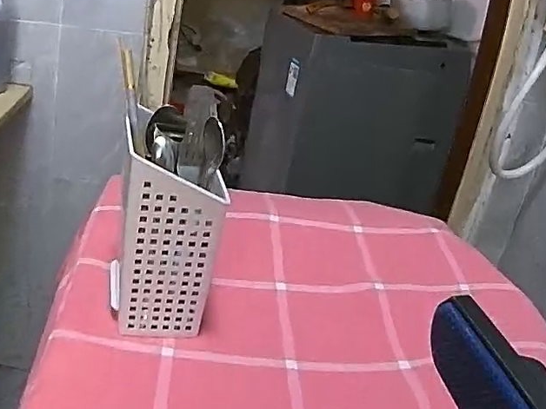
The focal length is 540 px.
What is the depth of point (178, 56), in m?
2.262
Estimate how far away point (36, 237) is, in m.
1.073
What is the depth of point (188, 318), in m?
0.428
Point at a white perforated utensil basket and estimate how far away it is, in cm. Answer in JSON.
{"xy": [172, 222], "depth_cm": 38.5}
